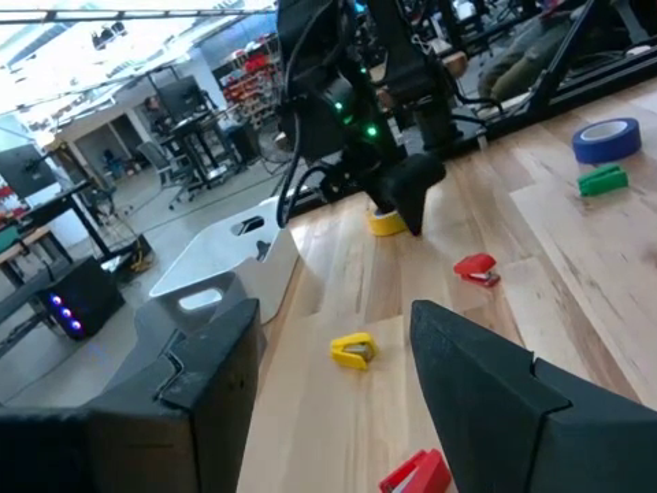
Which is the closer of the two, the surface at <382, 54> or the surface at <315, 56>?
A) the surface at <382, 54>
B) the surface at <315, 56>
B
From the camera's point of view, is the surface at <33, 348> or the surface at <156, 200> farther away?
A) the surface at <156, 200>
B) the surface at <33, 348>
A
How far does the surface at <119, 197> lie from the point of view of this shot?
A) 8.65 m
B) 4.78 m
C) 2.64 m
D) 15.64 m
B
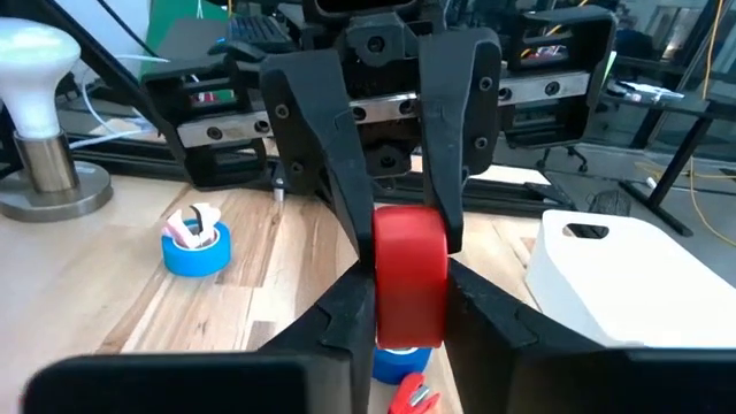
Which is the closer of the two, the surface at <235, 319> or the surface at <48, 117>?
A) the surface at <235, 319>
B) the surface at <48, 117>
A
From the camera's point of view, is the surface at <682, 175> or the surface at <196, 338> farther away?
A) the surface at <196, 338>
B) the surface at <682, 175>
B
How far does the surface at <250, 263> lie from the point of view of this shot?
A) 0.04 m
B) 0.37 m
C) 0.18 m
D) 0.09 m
B
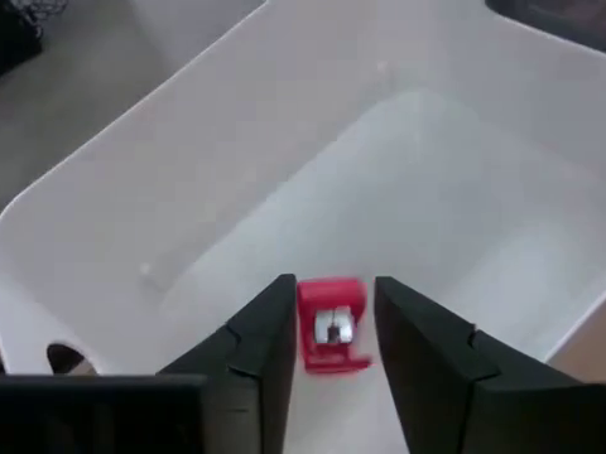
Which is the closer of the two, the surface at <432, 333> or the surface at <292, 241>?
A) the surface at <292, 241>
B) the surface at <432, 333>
B
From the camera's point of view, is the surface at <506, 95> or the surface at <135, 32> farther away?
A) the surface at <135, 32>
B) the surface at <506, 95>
A
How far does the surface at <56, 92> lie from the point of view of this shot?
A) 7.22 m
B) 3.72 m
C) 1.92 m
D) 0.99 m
C
